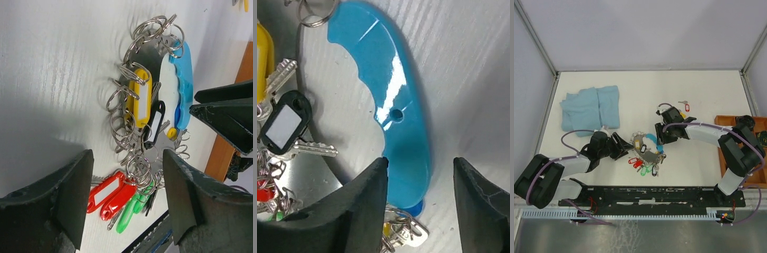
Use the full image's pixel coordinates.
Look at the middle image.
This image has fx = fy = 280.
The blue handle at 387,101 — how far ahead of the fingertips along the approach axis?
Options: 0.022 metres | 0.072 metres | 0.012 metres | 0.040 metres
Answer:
0.022 metres
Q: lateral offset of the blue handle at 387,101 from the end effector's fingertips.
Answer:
Left: 0.017 metres
